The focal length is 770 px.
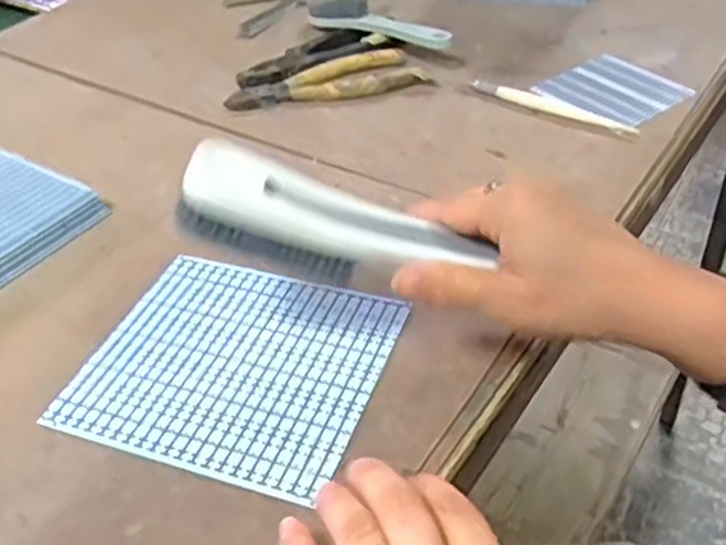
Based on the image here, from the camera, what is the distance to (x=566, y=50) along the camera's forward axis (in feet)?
2.210

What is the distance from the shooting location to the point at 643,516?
1.174m

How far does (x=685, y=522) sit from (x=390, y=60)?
2.908 ft

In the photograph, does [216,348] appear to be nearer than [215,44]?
Yes

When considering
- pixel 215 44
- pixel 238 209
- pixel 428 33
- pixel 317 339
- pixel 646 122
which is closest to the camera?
pixel 238 209

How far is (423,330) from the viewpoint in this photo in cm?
41.3

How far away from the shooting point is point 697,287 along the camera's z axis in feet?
1.120

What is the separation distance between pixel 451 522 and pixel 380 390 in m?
0.112

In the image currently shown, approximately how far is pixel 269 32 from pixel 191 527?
0.520 m

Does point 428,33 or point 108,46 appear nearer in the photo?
point 428,33

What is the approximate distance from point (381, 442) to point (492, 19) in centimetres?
48.2

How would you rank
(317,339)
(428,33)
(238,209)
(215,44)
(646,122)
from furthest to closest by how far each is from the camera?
1. (215,44)
2. (428,33)
3. (646,122)
4. (317,339)
5. (238,209)

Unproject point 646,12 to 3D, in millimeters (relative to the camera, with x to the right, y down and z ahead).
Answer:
(265, -243, 719)

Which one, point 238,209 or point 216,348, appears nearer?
point 238,209

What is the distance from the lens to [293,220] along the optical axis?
352 mm

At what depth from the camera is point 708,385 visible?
14.13 inches

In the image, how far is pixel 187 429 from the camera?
377 millimetres

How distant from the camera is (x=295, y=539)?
0.299m

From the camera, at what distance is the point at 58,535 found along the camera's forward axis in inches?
13.43

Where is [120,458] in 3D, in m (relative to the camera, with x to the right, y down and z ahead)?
(-0.116, 0.089, 0.368)

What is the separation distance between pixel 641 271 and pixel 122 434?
25.6 cm

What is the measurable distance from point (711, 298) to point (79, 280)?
1.182ft

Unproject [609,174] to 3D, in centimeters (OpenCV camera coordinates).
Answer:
(16.8, -6.7, 52.5)
